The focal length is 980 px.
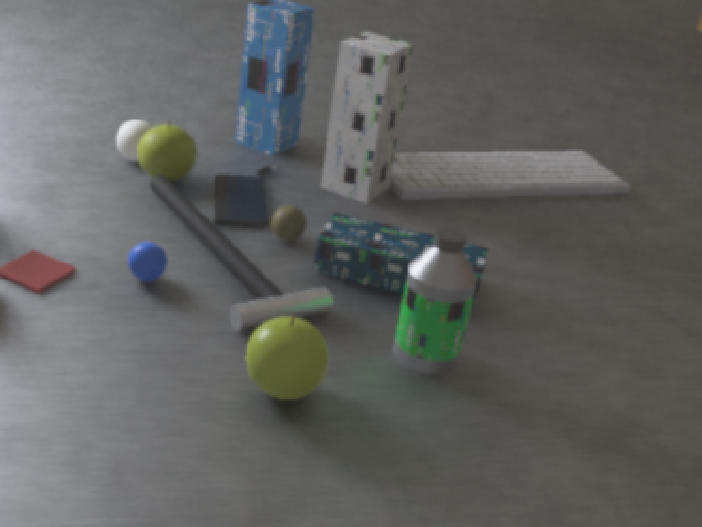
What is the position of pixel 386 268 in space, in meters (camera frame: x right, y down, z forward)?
(0.039, 0.005, 1.106)

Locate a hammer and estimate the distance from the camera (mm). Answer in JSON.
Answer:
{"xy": [241, 270], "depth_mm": 1066}

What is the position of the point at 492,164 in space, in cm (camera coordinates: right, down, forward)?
(20.5, -14.5, 145.3)

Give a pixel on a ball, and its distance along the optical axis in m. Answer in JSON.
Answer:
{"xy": [288, 223], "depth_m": 1.161}

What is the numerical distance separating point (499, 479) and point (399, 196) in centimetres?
55.9

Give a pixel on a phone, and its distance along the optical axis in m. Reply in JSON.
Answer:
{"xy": [239, 202], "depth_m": 1.245}

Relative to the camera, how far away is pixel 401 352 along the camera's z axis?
3.243ft

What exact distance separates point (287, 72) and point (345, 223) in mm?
318

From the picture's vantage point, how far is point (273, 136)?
4.597 feet

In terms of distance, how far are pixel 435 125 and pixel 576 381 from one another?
0.71m

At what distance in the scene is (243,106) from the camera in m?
1.41

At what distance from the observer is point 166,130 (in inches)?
49.53

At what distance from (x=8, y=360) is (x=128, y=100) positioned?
0.73 meters

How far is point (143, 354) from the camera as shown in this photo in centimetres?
93.7

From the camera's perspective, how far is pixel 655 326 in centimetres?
113.3

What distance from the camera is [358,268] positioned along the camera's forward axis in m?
1.11

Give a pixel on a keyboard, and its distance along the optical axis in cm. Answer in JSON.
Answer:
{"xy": [501, 175], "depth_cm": 141.9}

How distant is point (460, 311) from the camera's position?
955 mm
